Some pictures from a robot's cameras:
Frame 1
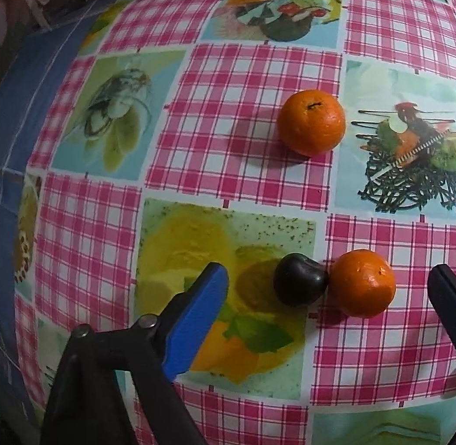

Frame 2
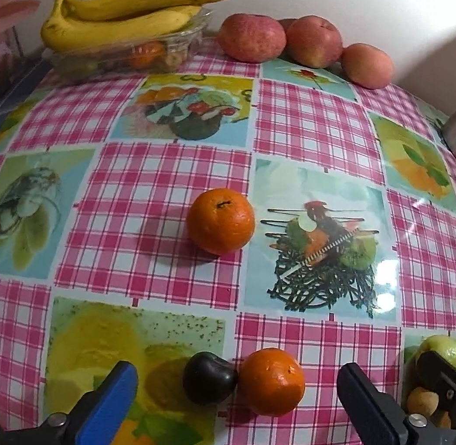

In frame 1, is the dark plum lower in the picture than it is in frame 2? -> No
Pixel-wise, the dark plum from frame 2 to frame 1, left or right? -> Right
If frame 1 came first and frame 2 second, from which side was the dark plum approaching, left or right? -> Right
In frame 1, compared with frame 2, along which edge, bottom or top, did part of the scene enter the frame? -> Bottom
